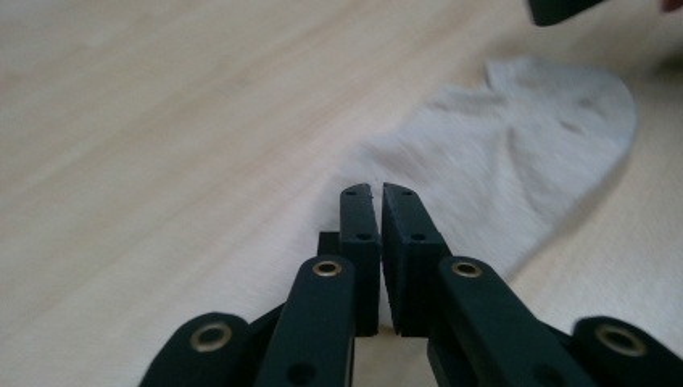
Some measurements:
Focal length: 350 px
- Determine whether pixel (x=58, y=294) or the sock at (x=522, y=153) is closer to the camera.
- pixel (x=58, y=294)
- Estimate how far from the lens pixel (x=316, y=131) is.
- 17.4 cm
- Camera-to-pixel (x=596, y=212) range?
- 14.8 cm
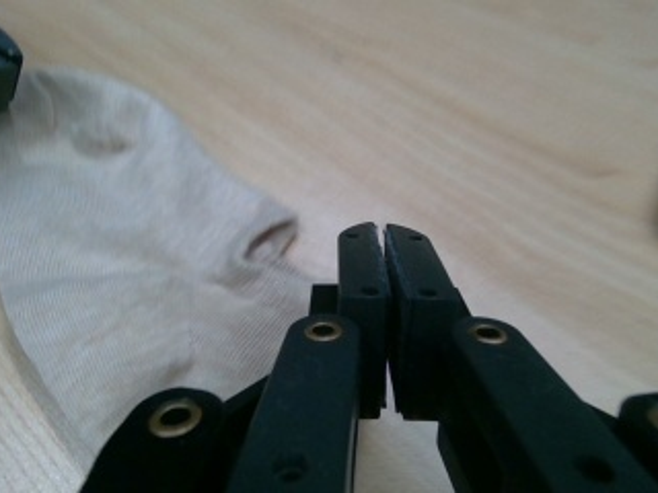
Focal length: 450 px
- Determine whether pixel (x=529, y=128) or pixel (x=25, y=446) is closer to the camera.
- pixel (x=25, y=446)
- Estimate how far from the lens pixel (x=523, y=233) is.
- 15.6 cm
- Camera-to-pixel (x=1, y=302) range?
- 13.6 cm
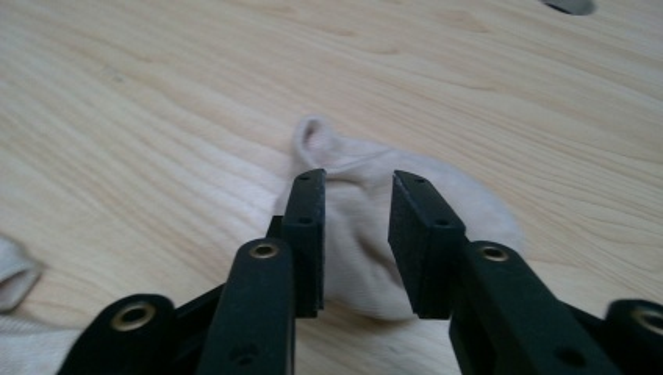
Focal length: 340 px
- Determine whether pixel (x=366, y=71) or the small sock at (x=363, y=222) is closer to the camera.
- the small sock at (x=363, y=222)
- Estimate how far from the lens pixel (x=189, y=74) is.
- 19.6 cm
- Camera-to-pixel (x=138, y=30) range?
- 21.4 cm
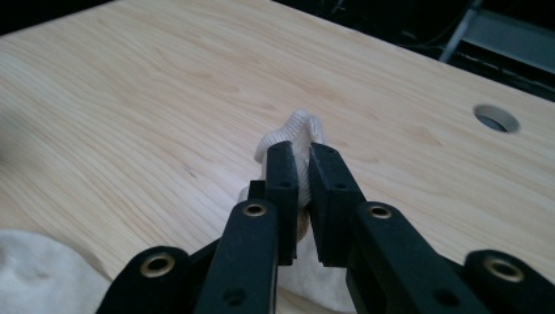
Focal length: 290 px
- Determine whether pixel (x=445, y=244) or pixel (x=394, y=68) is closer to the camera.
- pixel (x=445, y=244)
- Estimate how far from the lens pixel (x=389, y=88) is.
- 34.8 cm
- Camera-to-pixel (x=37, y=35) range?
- 36.3 cm
